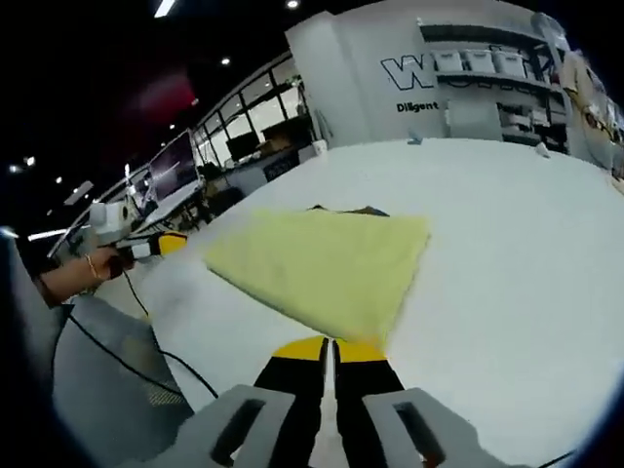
Can you tell how far the spot at (x=209, y=299) is from the camera?
=> 28.1 centimeters
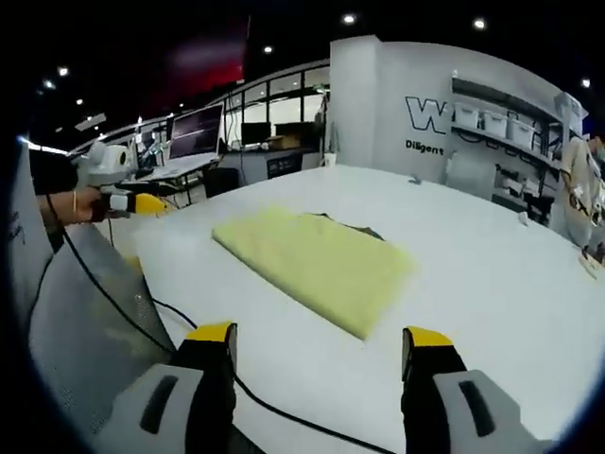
Can you tell how far the spot at (x=363, y=73) is from the camera?
=> 199.4 centimeters
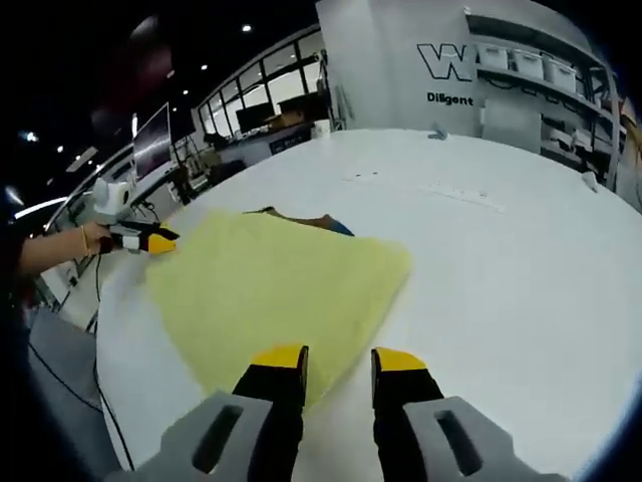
Can you tell how far the spot at (x=498, y=138) is from the camera?
=> 99.5 centimeters
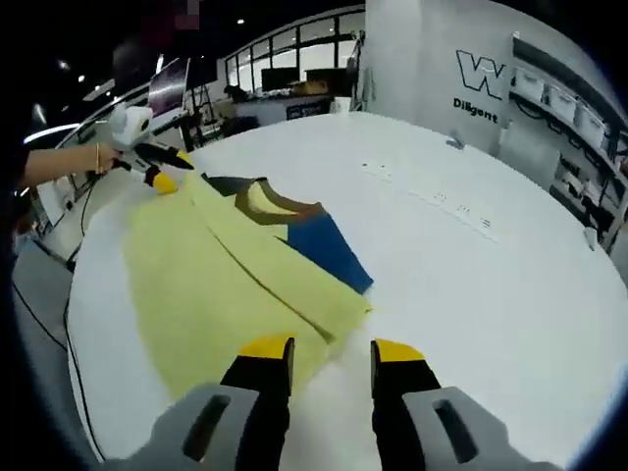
Can you tell how far the spot at (x=196, y=333) is from the camera?
=> 13.2 centimeters
